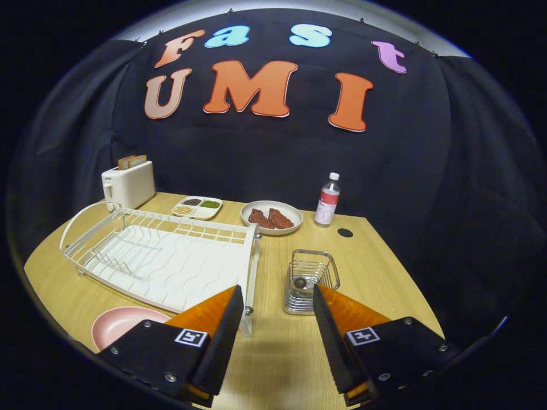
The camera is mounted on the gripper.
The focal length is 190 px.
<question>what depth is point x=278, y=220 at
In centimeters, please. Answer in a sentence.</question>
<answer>The camera is separated from point x=278, y=220 by 55.5 centimeters.</answer>
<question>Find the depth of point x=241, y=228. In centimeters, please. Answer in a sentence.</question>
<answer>Looking through the camera, point x=241, y=228 is about 38.5 centimeters away.</answer>
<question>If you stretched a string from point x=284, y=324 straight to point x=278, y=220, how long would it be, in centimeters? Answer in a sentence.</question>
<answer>The distance from point x=284, y=324 to point x=278, y=220 is 35.9 centimeters.</answer>
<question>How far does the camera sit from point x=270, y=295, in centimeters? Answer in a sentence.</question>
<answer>The estimated depth of point x=270, y=295 from the camera is 29.6 centimeters.</answer>
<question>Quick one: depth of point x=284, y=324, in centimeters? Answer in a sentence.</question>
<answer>Along the camera's viewing axis, point x=284, y=324 is 23.5 centimeters out.</answer>
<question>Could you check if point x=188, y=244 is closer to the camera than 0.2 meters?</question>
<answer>No</answer>
